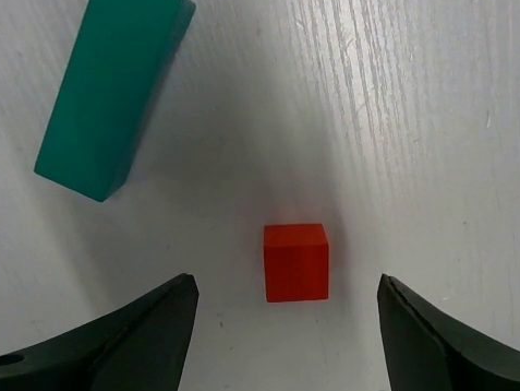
**Question:** Is the red cube at column 295, row 249 too wide to fit between the fingers when they open to 6 cm? Yes or no?
**Answer:** no

**Question:** Where the red cube at column 295, row 249 is the reference, is the teal bar at column 135, row 22 right or left of it in the photo?
**Answer:** left

**Question:** To get the red cube at column 295, row 249 to the teal bar at column 135, row 22, which way does it have to go in the frame: down or up?
**Answer:** up

